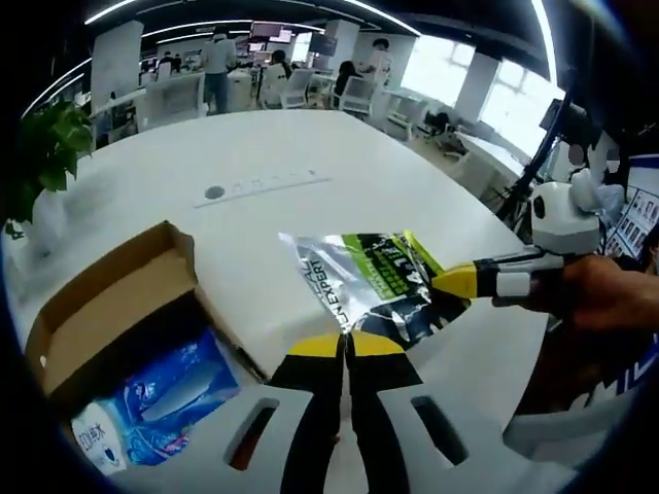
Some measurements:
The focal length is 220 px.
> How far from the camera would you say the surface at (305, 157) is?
51.3 cm
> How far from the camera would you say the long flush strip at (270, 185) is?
40.2 cm
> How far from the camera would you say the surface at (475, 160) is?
204.9 cm
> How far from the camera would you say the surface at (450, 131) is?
375.8 cm
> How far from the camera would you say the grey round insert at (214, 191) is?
35.6 cm
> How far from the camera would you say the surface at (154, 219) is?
27.6 cm
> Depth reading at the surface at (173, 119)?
110.6 cm
